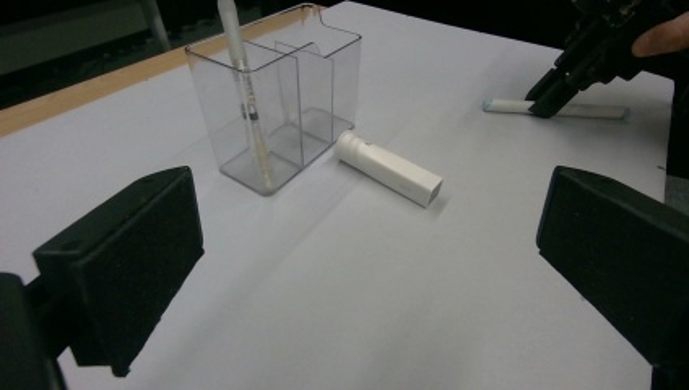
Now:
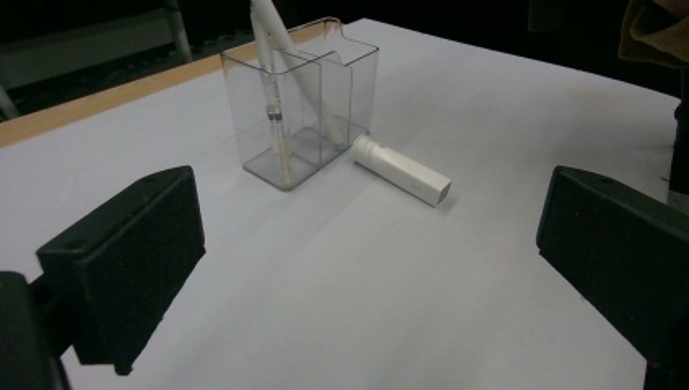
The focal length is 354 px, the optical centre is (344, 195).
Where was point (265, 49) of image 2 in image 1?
[236, 41]
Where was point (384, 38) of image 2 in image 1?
[367, 22]
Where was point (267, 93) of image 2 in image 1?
[240, 91]
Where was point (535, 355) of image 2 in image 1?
[537, 370]
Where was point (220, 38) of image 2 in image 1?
[198, 22]
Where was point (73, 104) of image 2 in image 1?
[34, 103]
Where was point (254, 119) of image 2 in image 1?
[228, 118]
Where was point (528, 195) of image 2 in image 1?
[524, 191]
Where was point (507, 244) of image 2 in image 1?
[503, 246]
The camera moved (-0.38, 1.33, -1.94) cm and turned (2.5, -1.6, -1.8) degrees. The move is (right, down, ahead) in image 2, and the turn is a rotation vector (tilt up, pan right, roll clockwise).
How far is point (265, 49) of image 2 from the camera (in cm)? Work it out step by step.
In image 1: (236, 41)
Lens distortion: small
With the camera's turn undone = (236, 41) rotated by (-2.5, 1.6, 1.8) degrees = (253, 57)
Disparity in x = 253 - 265 = -12 px
Pixels from centre = 253 - 344 = -91 px
Depth = (focal length · move right - pixels from centre · move ahead) / disparity = (354 · (-0.38) - (-91) · (-1.94)) / (-12) = (-134.52 - 176.54) / (-12) = -311.06 / (-12) = 25.9 cm
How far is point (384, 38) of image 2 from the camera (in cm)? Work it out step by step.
In image 1: (367, 22)
Lens distortion: small
With the camera's turn undone = (367, 22) rotated by (-2.5, 1.6, 1.8) degrees = (381, 41)
Disparity in x = 381 - 384 = -3 px, too small to triangulate
Estimated depth ≈ 59.2 cm
